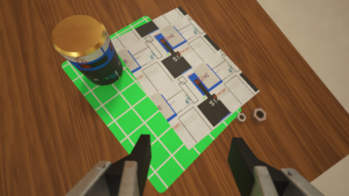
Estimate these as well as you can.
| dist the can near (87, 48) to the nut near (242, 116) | 30 cm |
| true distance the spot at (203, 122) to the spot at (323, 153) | 26 cm |
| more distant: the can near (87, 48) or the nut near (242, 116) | the nut |
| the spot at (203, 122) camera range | 29 cm |
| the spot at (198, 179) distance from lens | 26 cm |
